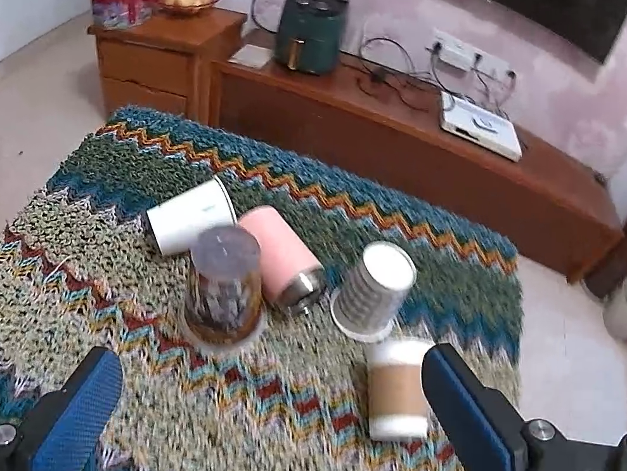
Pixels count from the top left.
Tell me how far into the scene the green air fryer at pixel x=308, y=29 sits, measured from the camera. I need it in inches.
45.1 in.
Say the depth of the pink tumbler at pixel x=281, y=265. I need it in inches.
14.5 in.
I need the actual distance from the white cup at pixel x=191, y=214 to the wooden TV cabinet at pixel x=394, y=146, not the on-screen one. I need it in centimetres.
103.8 cm.
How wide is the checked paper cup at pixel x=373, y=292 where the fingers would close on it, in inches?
2.5 in.
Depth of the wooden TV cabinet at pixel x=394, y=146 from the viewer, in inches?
49.5 in.
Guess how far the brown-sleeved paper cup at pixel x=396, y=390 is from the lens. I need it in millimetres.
305 mm.
